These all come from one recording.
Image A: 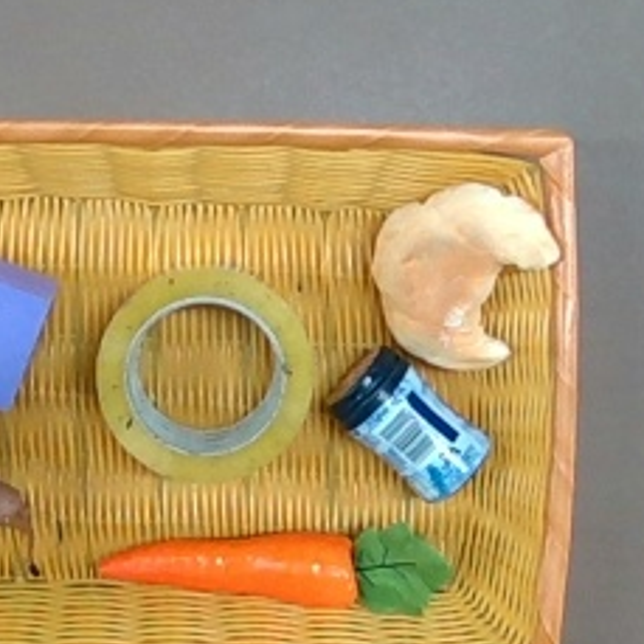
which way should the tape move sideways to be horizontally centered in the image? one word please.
right

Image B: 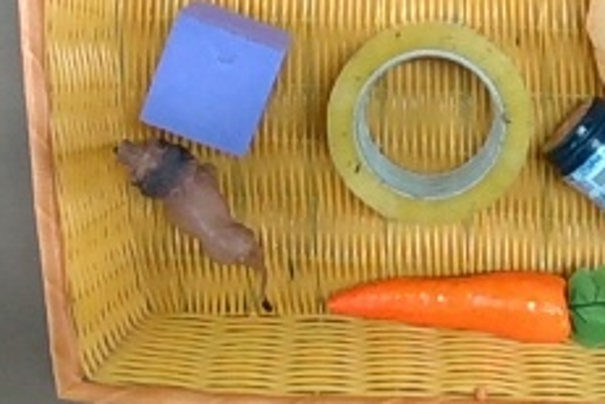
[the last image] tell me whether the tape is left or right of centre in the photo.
right

